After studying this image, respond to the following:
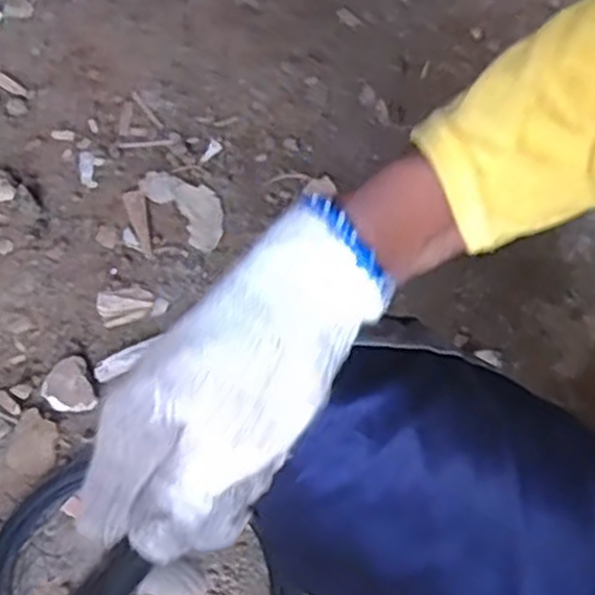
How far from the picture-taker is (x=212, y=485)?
305 mm

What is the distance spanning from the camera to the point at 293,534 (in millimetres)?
454

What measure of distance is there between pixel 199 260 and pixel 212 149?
0.531 feet

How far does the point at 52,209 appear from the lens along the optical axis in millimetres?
1036

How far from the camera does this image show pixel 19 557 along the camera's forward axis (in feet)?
2.63

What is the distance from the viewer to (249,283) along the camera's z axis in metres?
0.30

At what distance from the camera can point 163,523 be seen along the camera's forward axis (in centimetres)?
29.7

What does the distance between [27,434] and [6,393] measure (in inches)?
2.37

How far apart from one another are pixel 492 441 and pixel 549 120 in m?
0.18

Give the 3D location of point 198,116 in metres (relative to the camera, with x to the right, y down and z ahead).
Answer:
(-0.129, -0.227, 1.108)

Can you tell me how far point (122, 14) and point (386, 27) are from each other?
0.37 m

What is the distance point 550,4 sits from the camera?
3.995ft

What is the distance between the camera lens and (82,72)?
1.16m

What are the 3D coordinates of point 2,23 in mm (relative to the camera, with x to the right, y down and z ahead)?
(-411, -373, 1208)

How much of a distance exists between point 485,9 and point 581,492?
3.017 feet

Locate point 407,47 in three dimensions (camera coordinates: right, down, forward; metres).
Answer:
(0.144, -0.321, 1.145)

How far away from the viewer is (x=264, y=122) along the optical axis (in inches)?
43.19
